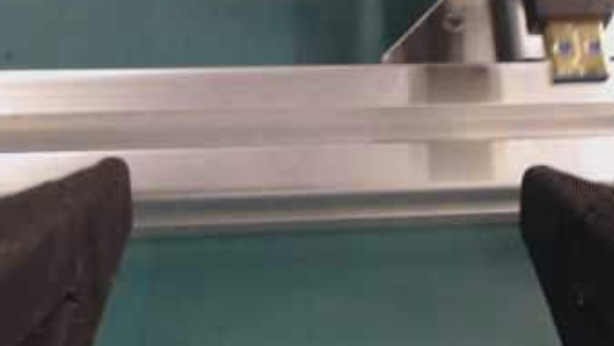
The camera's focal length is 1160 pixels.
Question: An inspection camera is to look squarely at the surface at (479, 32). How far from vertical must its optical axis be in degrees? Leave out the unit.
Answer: 6

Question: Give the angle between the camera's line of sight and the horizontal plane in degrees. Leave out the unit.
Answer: 69

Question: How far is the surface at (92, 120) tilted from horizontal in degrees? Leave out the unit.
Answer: 37

